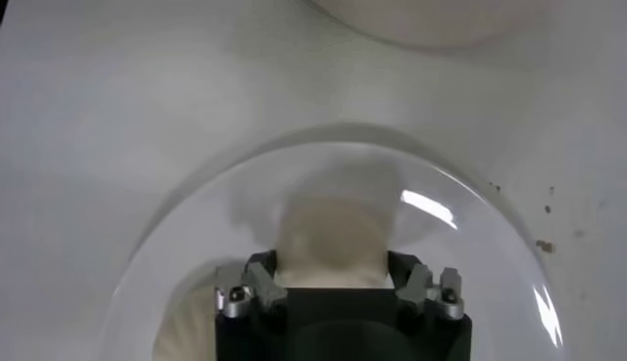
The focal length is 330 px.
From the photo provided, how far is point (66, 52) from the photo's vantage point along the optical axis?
0.814 ft

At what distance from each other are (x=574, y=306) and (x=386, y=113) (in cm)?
21.2

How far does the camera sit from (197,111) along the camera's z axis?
0.25 meters

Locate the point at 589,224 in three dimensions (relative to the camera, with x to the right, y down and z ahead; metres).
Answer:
(0.221, 0.032, 0.261)

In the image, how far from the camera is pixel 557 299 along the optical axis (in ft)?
0.83

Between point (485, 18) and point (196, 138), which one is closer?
point (196, 138)

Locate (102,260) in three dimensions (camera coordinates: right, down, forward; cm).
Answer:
(-15.4, 5.4, 23.1)

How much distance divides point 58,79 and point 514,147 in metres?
0.36

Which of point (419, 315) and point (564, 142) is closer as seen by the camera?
point (419, 315)

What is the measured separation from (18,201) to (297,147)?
0.20m

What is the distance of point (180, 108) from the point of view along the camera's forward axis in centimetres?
24.9

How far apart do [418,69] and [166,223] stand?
0.23 meters

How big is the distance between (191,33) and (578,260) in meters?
0.36

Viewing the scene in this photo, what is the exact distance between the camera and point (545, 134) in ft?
0.88

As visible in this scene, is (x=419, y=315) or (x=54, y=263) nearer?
(x=419, y=315)

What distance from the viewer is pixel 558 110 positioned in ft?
0.89

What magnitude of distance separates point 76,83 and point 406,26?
0.868ft

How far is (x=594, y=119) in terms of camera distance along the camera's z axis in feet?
0.89

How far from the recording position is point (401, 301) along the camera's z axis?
0.15 metres

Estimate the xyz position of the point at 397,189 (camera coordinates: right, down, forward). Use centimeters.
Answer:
(5.9, 0.4, 23.9)

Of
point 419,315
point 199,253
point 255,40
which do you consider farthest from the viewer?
point 255,40

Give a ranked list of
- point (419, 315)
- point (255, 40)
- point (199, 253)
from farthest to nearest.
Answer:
point (255, 40) > point (199, 253) > point (419, 315)

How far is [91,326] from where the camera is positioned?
22.5 cm
